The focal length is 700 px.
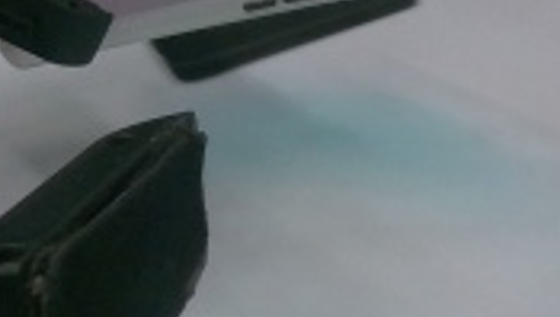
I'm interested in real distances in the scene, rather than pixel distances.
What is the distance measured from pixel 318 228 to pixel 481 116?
106 millimetres

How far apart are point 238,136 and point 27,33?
0.145m

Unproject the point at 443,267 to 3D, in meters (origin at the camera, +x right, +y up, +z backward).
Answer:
(0.063, -0.042, -0.266)

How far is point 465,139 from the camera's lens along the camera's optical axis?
0.327 meters

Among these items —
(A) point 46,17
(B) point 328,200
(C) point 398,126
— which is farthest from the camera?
(C) point 398,126

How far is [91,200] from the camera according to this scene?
75 mm

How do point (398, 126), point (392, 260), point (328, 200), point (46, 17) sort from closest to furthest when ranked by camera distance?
point (46, 17)
point (392, 260)
point (328, 200)
point (398, 126)

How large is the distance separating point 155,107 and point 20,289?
0.338 metres

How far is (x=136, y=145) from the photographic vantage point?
8.6 centimetres

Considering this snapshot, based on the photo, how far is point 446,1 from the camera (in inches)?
17.51

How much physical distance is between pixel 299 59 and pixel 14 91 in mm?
162

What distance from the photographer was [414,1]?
0.447m

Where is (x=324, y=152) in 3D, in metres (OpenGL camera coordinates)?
(0.023, 0.003, -0.338)

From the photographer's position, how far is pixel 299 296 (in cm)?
27.1

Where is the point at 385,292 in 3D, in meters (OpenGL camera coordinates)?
(0.040, -0.050, -0.263)

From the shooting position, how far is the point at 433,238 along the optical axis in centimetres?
28.0

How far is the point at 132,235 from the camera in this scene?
7.8 cm

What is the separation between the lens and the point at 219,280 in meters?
0.286

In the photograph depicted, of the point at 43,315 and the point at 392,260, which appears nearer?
the point at 43,315

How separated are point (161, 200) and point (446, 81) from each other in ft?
1.005

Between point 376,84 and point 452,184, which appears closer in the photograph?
point 452,184

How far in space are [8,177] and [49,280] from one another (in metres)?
0.320
